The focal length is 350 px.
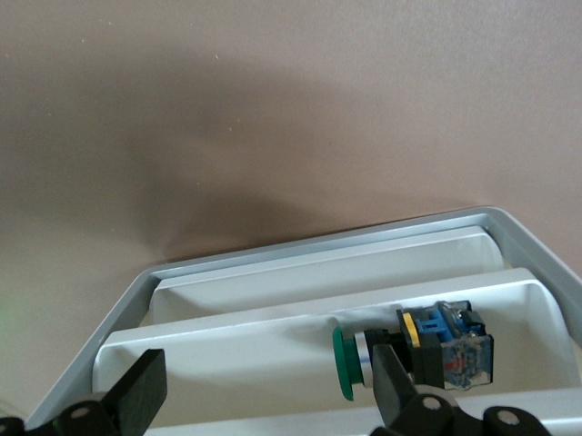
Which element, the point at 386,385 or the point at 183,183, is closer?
the point at 386,385

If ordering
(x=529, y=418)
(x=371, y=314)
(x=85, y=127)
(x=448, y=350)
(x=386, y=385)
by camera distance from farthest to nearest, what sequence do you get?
(x=85, y=127) > (x=371, y=314) > (x=448, y=350) > (x=386, y=385) > (x=529, y=418)

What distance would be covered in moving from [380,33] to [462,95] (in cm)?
6.4

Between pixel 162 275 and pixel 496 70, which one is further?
pixel 162 275

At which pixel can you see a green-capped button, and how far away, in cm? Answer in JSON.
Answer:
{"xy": [417, 350], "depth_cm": 16.7}

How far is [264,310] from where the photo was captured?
207 mm

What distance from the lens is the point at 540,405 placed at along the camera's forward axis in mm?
138

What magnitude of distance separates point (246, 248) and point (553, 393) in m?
0.21

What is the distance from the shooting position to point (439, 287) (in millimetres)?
187

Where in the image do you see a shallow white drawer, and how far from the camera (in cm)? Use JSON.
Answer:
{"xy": [273, 354], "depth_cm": 20.8}

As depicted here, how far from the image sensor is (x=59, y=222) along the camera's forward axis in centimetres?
29.1

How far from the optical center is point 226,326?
20.3cm

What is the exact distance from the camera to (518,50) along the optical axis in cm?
20.3

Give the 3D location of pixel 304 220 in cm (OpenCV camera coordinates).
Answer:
(0.8, -0.1, 27.1)

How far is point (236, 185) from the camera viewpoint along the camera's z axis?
26.1 centimetres

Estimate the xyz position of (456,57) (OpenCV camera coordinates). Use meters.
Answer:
(0.096, -0.098, 0.208)

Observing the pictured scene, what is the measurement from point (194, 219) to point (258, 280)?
0.07 metres

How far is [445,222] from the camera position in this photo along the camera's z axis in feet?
0.81

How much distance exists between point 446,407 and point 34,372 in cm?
46.2
